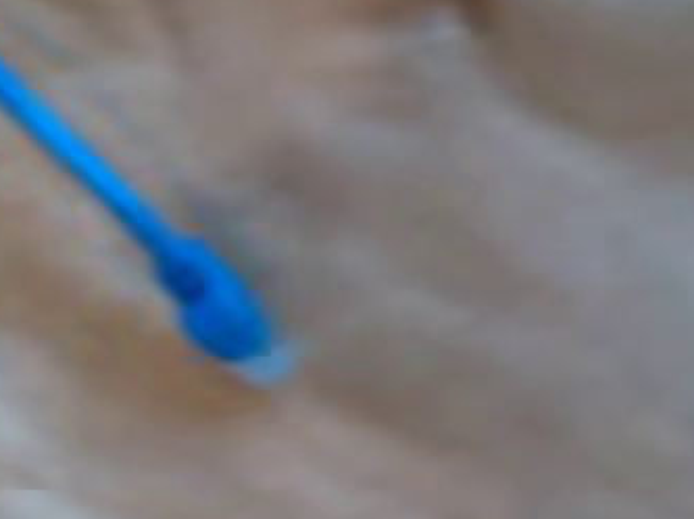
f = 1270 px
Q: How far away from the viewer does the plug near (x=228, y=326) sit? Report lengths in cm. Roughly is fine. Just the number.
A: 28
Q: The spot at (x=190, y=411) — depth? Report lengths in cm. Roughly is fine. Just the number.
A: 31
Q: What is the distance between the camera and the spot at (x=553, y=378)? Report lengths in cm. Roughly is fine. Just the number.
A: 29
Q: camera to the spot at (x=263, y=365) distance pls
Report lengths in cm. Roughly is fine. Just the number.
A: 30
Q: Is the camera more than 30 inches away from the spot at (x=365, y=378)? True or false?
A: False.
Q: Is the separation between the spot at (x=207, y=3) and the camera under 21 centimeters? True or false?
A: False.
